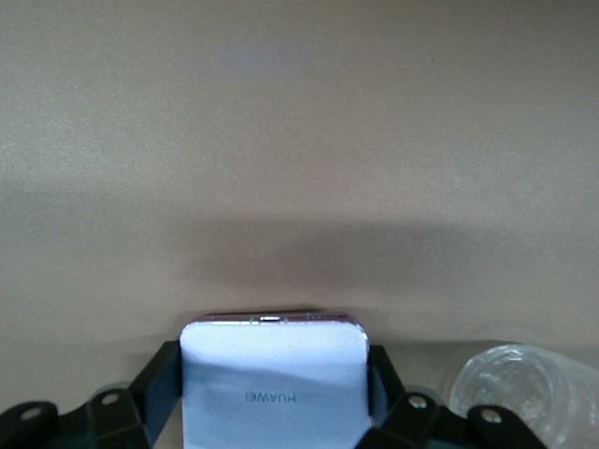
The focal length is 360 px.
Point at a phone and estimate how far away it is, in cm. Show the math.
Position in the image: (275, 381)
Opposite edges: (182, 383), (367, 379)
Apparent size = √((367 − 182)² + (383 − 379)²) = 185 px
Real size ≈ 7.2 cm
Distance from the camera = focal length × real size / apparent size = 360 × 7.2 / 185 = 14.0 cm
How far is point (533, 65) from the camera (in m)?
0.17
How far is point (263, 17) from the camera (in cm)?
15.1
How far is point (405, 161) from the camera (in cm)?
16.3
